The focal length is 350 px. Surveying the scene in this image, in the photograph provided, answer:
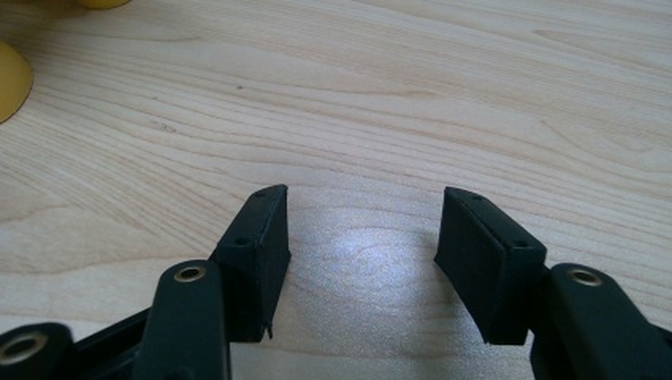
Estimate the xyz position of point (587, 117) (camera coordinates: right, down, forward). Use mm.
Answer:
(104, -30, 141)

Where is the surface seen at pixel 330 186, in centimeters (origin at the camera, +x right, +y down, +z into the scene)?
(-0.2, -0.1, 12.3)

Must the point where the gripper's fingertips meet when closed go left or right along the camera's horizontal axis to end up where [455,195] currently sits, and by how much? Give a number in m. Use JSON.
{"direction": "right", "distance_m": 0.021}

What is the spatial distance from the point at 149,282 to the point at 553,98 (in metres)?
0.170

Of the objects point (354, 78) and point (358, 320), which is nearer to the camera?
point (358, 320)

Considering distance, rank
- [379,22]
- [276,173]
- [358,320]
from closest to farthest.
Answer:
[358,320]
[276,173]
[379,22]

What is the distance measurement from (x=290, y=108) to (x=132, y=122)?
0.210 ft

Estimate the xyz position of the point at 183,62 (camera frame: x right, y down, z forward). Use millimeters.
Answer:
(-70, -58, 157)

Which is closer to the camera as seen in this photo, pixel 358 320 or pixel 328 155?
pixel 358 320

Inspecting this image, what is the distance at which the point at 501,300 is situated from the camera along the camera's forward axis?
0.067 meters

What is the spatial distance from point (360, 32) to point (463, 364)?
0.148 meters

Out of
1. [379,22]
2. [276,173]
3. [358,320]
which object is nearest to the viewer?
[358,320]

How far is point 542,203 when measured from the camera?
0.394 ft

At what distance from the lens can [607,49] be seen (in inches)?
6.44

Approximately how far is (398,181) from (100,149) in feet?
0.372

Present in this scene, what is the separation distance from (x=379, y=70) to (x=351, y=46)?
0.021 meters

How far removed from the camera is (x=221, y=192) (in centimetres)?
12.1

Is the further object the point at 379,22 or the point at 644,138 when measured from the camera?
the point at 379,22

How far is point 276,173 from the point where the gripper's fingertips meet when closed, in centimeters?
3.5

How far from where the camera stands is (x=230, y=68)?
154 mm

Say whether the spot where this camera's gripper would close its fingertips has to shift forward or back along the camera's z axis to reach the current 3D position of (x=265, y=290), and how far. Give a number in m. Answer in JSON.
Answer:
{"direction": "back", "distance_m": 0.040}

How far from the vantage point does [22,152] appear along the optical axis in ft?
0.428

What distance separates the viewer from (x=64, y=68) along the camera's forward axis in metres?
0.155

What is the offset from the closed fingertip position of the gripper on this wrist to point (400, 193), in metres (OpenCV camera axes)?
(0.014, -0.005, 0.009)

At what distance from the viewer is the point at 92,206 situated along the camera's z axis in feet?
0.389

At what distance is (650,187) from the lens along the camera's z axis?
124 mm
